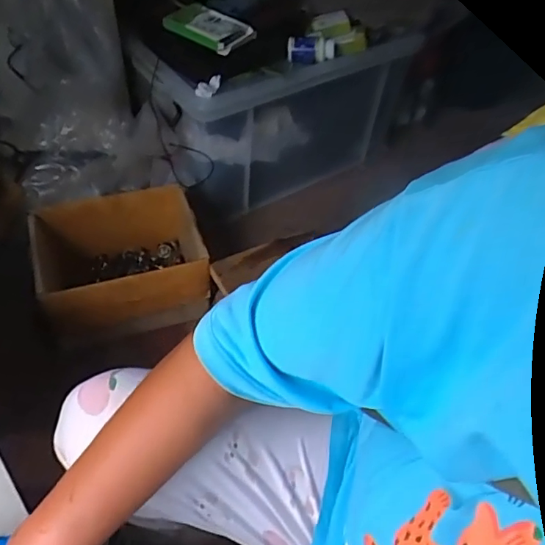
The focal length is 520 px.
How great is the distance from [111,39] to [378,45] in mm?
589

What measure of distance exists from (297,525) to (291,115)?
921 millimetres

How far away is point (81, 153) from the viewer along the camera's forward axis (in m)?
1.16

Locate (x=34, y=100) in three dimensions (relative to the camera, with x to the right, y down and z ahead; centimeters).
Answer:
(-55.3, -39.9, 120.7)

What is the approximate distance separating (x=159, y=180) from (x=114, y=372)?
772mm

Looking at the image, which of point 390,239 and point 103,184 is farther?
point 103,184

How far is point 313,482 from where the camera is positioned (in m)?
0.51

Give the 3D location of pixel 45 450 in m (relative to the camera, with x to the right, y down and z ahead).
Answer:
(-0.412, 0.322, 0.939)

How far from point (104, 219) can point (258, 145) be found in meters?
0.39

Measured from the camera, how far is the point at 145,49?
3.770 feet

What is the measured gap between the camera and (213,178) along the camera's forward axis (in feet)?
3.96

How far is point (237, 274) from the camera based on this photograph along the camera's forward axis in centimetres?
91.6

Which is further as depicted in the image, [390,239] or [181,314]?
[181,314]

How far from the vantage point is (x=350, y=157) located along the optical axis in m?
1.44

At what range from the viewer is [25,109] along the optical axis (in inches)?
47.73

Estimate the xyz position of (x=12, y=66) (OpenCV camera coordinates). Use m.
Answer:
(-0.582, -0.462, 1.163)

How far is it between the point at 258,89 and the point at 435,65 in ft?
1.81

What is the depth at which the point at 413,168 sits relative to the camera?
166.9 centimetres

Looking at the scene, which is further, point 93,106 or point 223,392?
point 93,106

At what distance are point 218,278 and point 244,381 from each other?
0.54 meters

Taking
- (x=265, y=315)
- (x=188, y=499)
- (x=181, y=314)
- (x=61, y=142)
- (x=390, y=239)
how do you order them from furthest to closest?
1. (x=61, y=142)
2. (x=181, y=314)
3. (x=188, y=499)
4. (x=265, y=315)
5. (x=390, y=239)

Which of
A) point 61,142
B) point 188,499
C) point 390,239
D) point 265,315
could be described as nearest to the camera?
point 390,239

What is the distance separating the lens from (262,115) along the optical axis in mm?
1137
